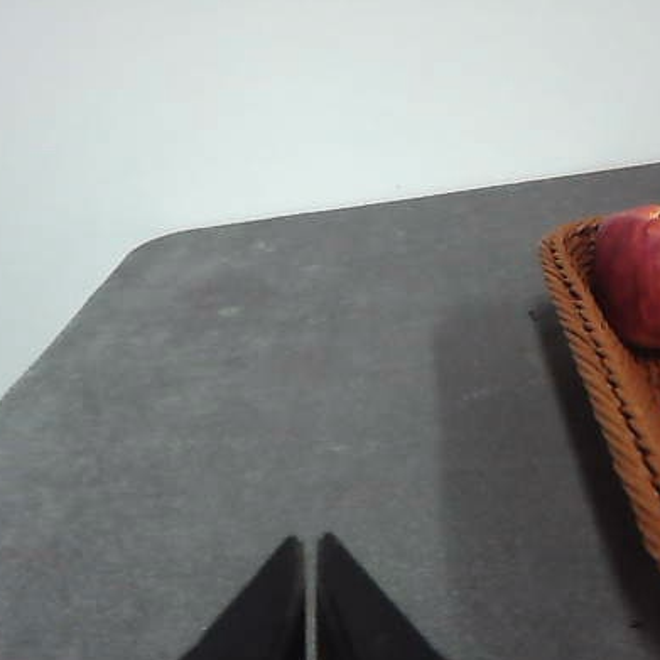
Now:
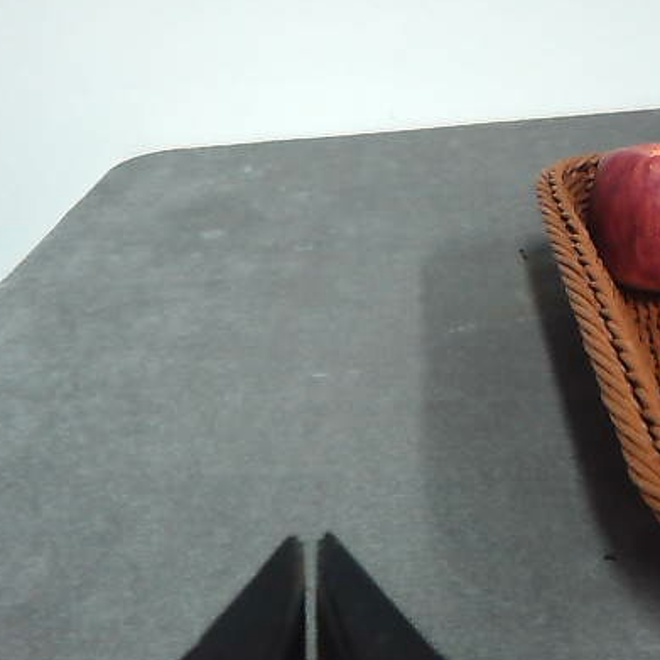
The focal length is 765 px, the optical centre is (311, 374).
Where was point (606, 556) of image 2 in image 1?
[632, 623]
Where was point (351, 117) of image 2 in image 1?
[358, 189]
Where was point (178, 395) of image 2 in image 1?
[200, 476]
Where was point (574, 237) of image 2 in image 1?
[578, 302]
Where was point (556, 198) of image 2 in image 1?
[558, 264]
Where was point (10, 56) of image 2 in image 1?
[31, 152]
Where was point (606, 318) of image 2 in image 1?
[614, 384]
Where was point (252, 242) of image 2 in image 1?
[267, 317]
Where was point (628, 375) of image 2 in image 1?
[638, 443]
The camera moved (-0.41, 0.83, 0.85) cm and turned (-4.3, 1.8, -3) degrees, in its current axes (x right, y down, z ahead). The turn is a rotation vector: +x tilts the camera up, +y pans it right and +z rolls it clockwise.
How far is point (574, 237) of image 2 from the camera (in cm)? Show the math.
In image 1: (578, 302)
Lens distortion: small
With the camera's turn undone = (578, 302) rotated by (4.3, -1.8, 3) degrees = (559, 258)
Shift in y = 258 - 237 = 21 px
Pixels from centre = 258 - 374 = -116 px
Depth = (focal length * move down - pixels from centre * move ahead) / shift = (765 * 0.83 - (-116) * 0.85) / 21 = (634.95 - (-98.6)) / 21 = 733.55 / 21 = 34.9 cm
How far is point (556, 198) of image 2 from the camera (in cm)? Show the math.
In image 1: (558, 264)
Lens distortion: small
With the camera's turn undone = (558, 264) rotated by (4.3, -1.8, 3) degrees = (542, 219)
Shift in y = 219 - 198 = 21 px
Pixels from centre = 219 - 374 = -155 px
Depth = (focal length * move down - pixels from centre * move ahead) / shift = (765 * 0.83 - (-155) * 0.85) / 21 = (634.95 - (-131.75)) / 21 = 766.7 / 21 = 36.5 cm
